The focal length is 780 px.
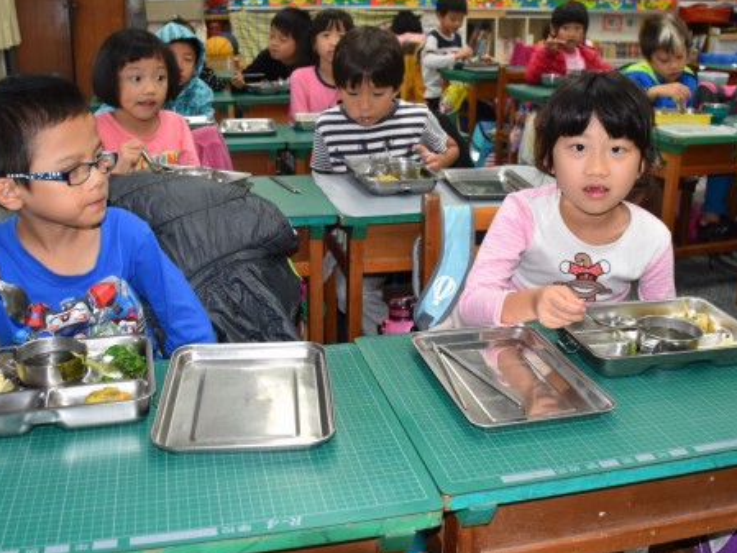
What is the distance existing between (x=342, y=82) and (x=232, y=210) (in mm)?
1310

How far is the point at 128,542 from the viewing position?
33.4 inches

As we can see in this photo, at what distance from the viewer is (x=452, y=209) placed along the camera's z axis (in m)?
1.62

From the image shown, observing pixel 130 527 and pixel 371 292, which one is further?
pixel 371 292

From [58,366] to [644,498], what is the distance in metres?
0.84

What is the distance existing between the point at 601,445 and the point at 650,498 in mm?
126

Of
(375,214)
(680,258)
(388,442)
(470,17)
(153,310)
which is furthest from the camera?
(470,17)

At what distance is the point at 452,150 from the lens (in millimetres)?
2975

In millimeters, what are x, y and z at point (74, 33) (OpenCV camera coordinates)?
(-2801, -2319, 7467)

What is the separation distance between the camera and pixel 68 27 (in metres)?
7.46

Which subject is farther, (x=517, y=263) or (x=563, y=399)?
(x=517, y=263)

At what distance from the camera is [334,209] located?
2.33m

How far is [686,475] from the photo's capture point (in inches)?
41.9

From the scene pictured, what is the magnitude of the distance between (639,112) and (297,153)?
87.8 inches

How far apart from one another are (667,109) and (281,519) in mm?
3513

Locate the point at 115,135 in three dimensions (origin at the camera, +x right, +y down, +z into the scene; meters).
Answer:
(-0.86, -0.48, 2.68)

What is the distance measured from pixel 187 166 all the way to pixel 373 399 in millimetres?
1510

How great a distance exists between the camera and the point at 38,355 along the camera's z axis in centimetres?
116

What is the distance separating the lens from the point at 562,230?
5.40 ft

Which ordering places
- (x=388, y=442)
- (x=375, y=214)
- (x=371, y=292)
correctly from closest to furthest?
(x=388, y=442)
(x=375, y=214)
(x=371, y=292)

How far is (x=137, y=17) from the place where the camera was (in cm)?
758

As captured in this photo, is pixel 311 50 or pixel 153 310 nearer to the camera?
pixel 153 310

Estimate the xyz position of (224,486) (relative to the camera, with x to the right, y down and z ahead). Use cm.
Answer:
(-17, 25, 94)
